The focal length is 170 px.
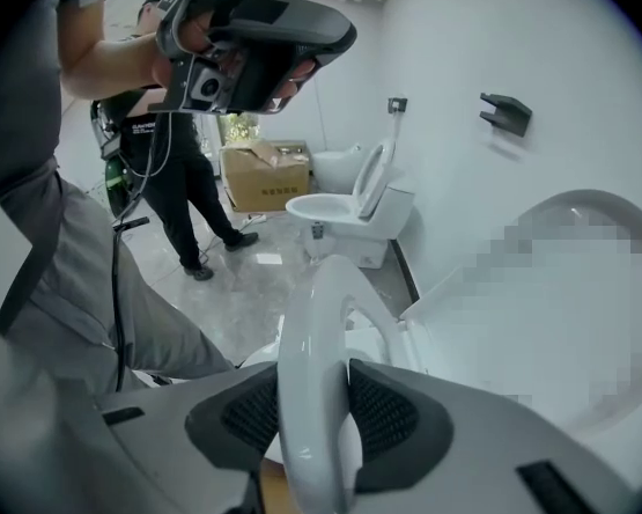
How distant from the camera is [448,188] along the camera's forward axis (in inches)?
29.07

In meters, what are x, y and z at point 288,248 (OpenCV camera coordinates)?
(-0.251, -0.069, 1.346)

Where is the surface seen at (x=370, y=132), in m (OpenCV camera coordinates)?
(0.638, -1.631, 2.008)

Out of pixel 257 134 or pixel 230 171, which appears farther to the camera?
pixel 257 134

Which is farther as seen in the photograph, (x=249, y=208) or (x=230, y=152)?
(x=249, y=208)

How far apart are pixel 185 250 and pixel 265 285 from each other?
57.5 centimetres

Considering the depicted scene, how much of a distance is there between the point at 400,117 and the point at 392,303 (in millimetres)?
1469

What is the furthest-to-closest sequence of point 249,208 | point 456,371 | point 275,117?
1. point 275,117
2. point 249,208
3. point 456,371

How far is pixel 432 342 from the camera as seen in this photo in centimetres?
37.7

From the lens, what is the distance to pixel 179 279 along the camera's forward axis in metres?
1.07

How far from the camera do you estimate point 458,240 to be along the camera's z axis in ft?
2.22

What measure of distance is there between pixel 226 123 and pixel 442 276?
3311 mm

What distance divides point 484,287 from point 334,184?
1906mm

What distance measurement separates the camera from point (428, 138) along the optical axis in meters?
0.86

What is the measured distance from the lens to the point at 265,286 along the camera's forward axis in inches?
42.74

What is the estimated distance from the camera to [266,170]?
57.99 inches

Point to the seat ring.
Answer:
(316, 324)

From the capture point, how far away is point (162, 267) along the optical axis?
3.722 ft
